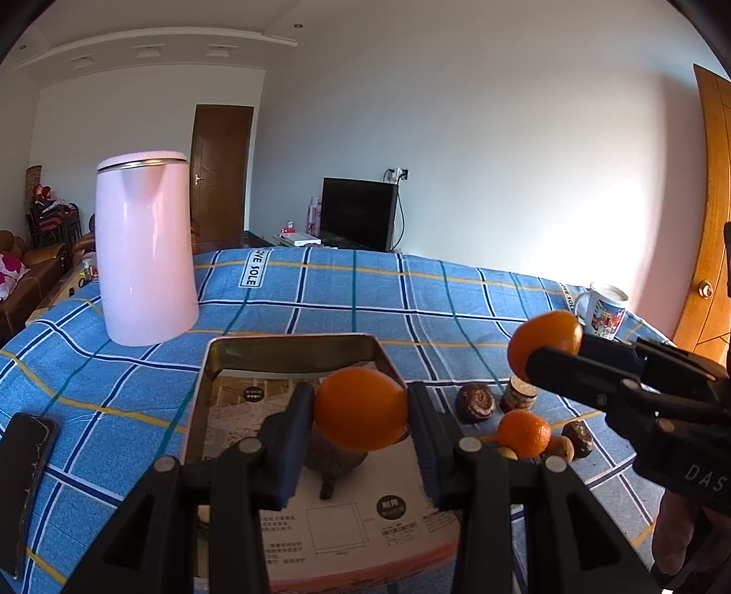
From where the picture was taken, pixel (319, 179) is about 2.49 m away.
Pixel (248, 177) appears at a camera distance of 3.92 m.
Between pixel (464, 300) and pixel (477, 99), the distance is 1.39 m.
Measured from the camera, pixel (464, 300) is 0.46 m away.
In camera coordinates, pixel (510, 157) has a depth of 1.18 m.
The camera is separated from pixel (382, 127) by 1.80 m.
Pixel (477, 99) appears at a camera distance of 1.23 m.
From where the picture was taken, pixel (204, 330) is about 0.32 m away.
